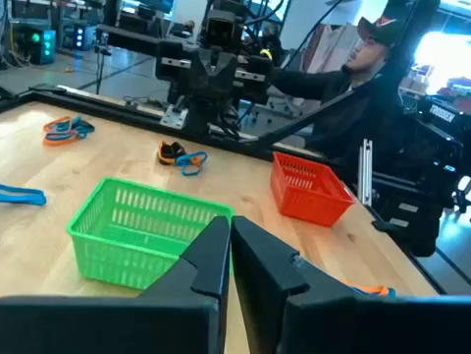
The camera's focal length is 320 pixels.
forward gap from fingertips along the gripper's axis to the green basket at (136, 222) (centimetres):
23.2
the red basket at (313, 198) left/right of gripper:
right
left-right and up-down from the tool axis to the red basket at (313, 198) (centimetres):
right: 16.0, down: 13.4
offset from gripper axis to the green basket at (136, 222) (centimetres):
left: 8.4, down: 11.7
